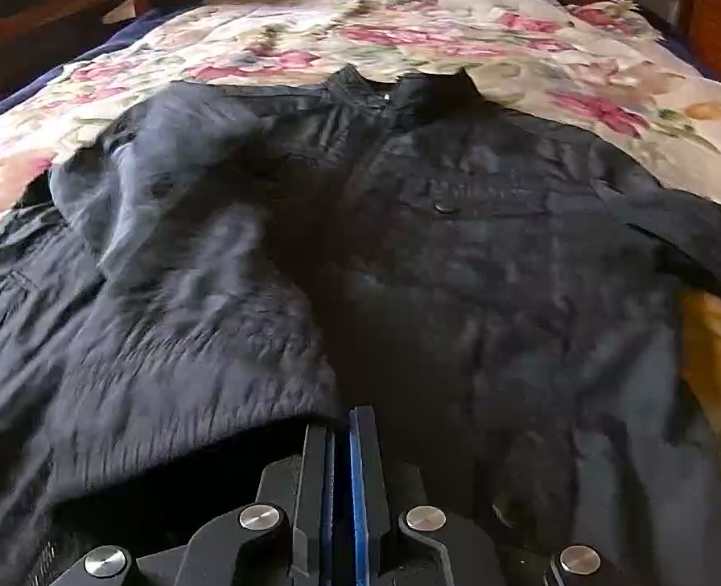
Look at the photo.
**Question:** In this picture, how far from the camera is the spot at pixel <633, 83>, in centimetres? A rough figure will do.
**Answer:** Maybe 67 cm.

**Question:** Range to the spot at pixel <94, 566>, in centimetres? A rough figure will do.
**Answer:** It's 6 cm away.

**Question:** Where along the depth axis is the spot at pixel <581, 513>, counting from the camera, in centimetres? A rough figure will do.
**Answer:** Roughly 17 cm.

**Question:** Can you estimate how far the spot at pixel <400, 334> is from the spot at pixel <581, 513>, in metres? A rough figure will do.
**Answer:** It comes to 0.13 m.

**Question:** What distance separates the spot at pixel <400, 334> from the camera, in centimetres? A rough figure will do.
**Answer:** I'd say 25 cm.

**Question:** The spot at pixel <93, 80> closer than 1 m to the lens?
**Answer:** Yep

